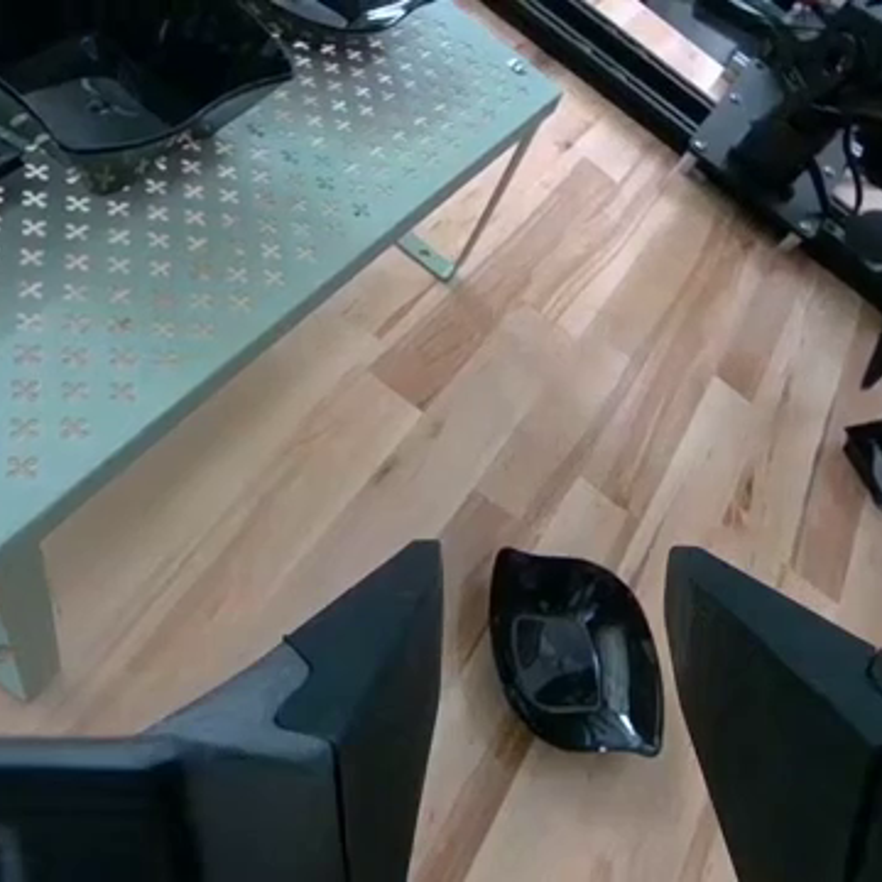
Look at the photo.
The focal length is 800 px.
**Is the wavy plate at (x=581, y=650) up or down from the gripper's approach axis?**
down

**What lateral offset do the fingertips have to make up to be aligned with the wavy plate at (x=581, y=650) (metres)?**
right: 0.028 metres

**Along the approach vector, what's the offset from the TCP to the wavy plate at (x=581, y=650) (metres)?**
roughly 0.218 metres

